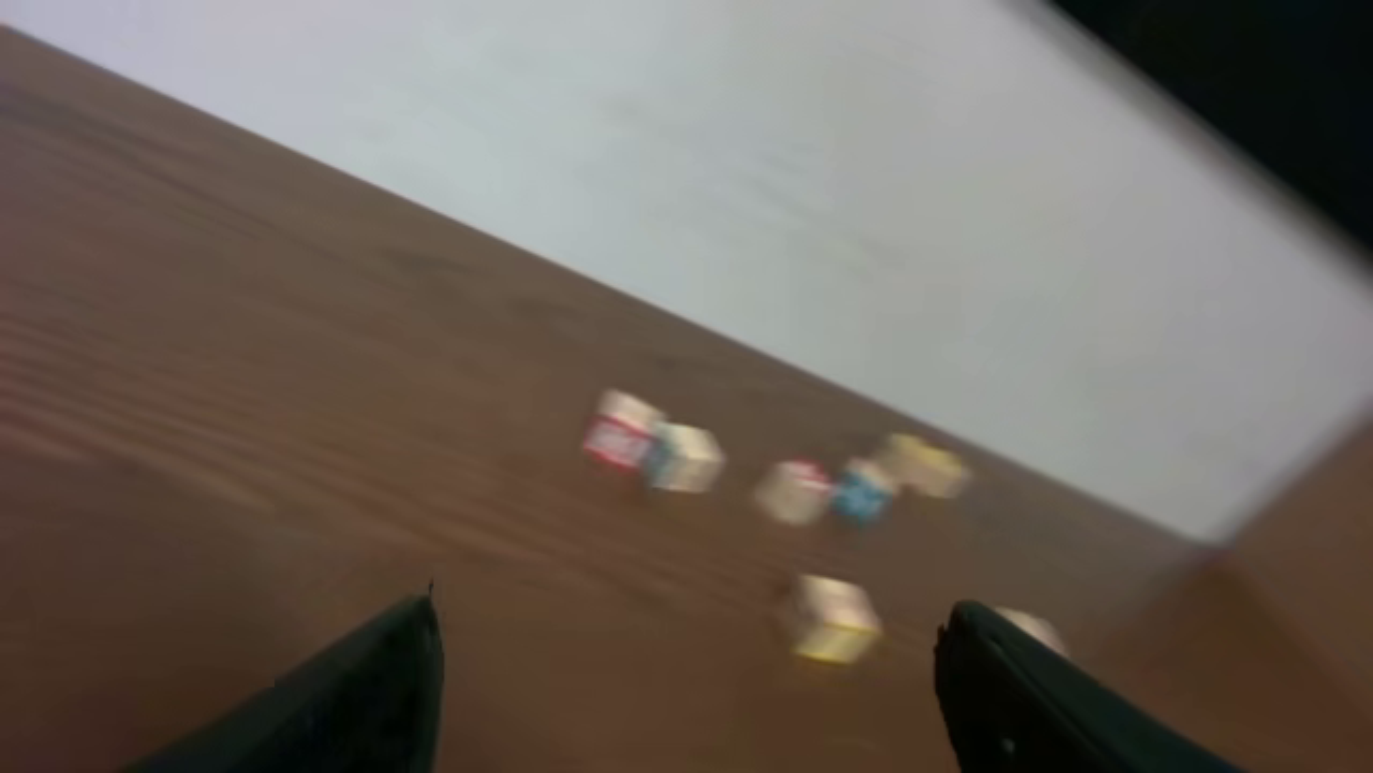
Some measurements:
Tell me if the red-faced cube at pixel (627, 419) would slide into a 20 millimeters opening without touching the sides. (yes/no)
No
